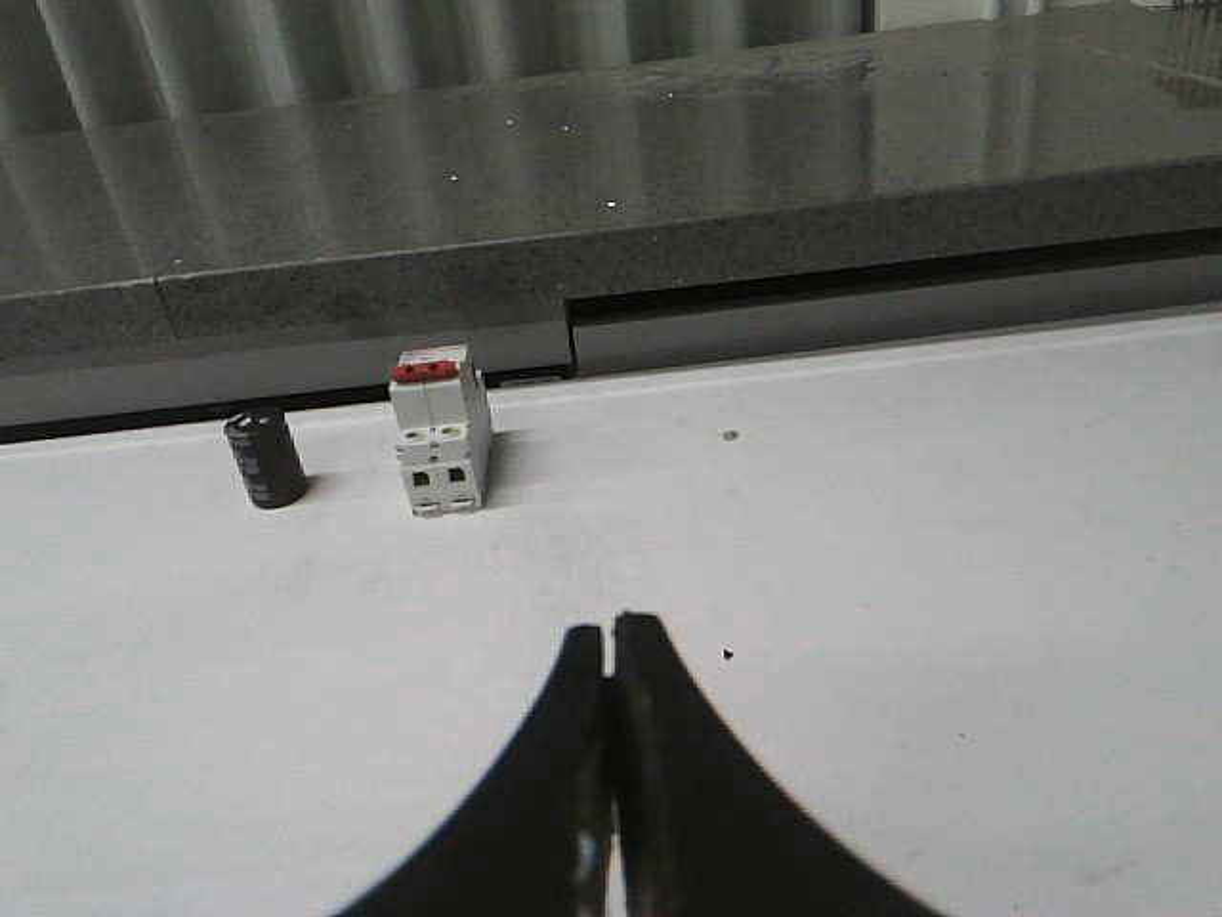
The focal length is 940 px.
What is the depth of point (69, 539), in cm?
49.1
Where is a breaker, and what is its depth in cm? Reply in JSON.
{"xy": [440, 432], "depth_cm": 45.4}
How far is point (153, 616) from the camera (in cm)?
42.5
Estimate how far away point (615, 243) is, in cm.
52.8
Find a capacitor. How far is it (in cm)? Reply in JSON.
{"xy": [268, 461], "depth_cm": 47.8}
